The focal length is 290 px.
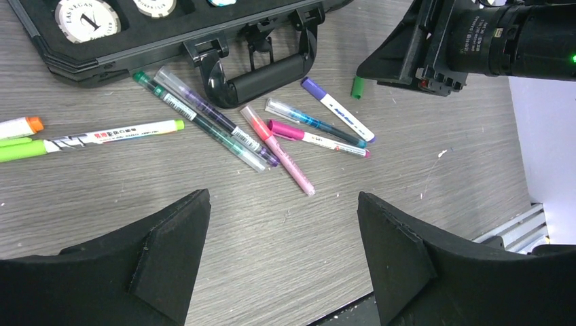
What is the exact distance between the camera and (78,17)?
205mm

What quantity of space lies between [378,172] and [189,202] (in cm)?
31.0

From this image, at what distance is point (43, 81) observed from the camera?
8.59 inches

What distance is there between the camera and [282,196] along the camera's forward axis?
0.313 metres

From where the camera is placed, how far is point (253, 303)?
0.937 feet

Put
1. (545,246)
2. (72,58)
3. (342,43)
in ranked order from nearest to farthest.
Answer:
(72,58) → (342,43) → (545,246)

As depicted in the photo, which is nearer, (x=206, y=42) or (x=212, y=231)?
(x=206, y=42)

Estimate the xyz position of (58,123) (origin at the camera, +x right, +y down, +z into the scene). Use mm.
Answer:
(-174, -32, 221)

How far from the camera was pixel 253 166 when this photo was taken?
0.293 metres

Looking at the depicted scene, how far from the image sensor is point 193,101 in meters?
0.266

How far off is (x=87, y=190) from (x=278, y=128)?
0.579 ft

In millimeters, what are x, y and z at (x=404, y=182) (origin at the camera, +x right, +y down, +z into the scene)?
(165, 24, 414)

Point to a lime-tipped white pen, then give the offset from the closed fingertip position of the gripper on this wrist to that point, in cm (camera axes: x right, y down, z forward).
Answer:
(115,134), offset (-13.4, -4.2, 8.1)

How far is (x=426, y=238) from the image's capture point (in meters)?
0.085

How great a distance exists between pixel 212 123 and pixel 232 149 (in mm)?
30

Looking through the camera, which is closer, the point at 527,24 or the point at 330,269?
the point at 527,24

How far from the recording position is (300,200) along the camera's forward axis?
32.4 centimetres

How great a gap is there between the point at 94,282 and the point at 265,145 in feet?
0.827
